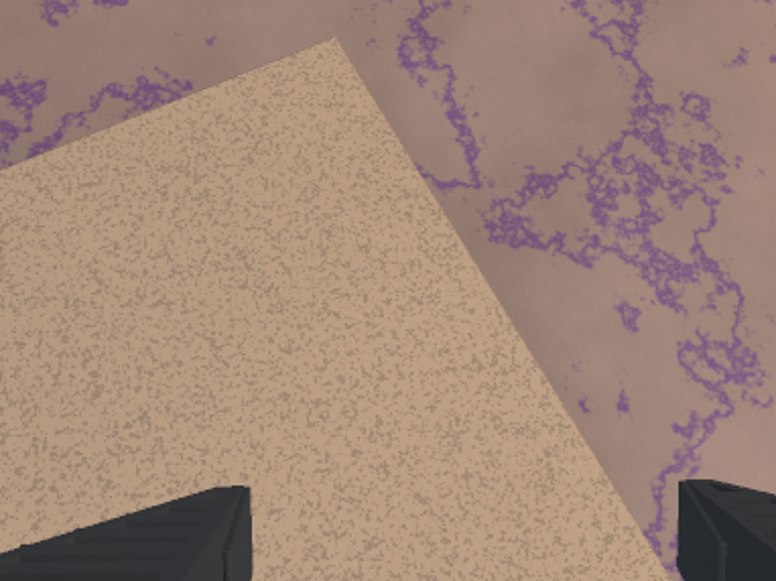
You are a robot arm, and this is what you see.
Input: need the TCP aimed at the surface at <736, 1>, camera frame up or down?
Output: up
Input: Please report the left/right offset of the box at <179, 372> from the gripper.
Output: 6.6 centimetres left
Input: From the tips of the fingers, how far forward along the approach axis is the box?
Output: about 10.5 centimetres
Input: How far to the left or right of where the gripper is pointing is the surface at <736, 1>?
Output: 12.0 centimetres right
